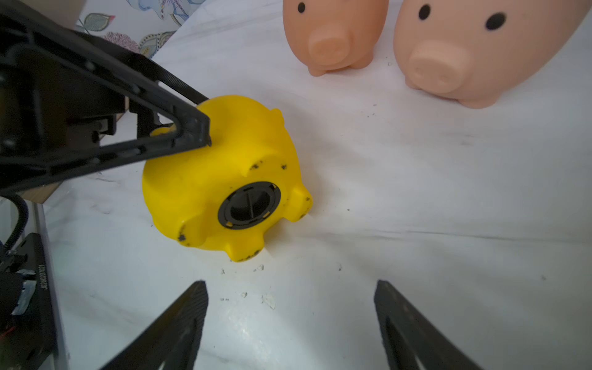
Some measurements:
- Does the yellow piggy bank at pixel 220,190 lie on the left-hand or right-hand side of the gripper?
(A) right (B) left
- (B)
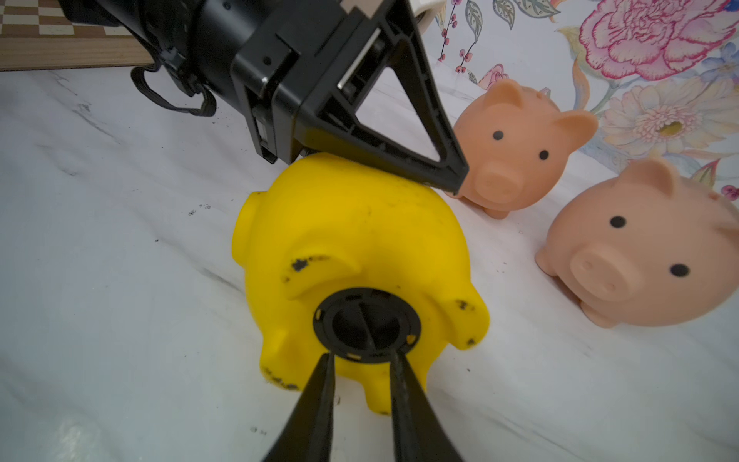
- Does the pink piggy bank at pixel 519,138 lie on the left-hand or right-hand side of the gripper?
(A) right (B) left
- (A)
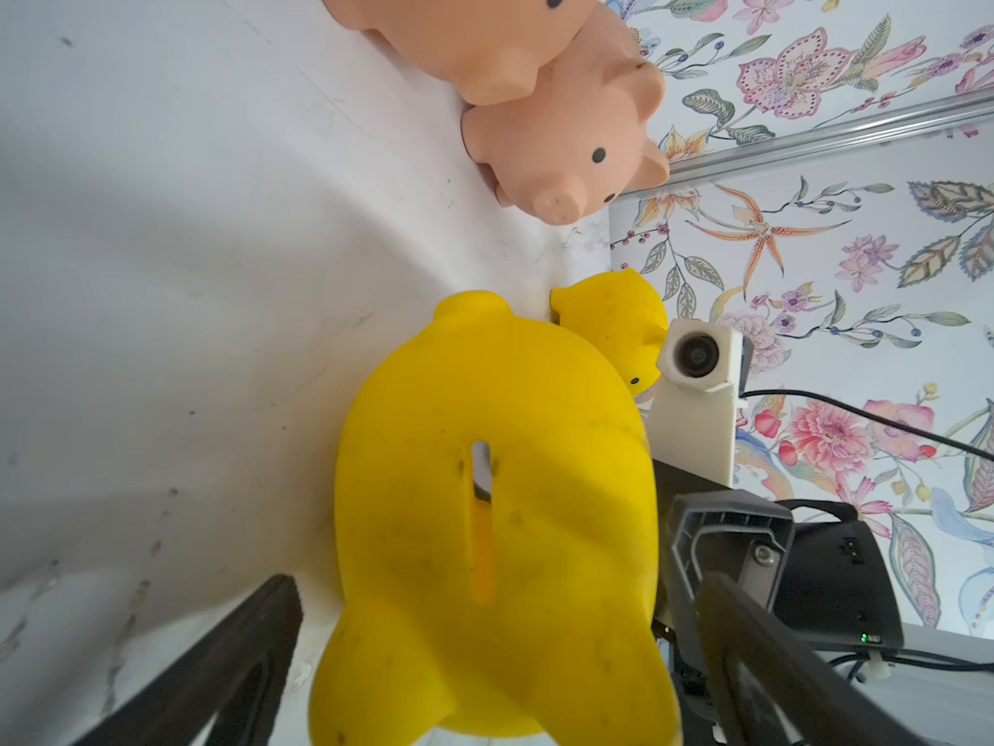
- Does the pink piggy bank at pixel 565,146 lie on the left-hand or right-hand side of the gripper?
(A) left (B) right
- (B)
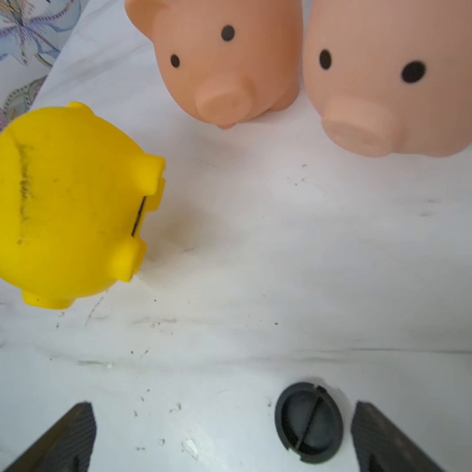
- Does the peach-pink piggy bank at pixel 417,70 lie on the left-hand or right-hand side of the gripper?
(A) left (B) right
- (B)
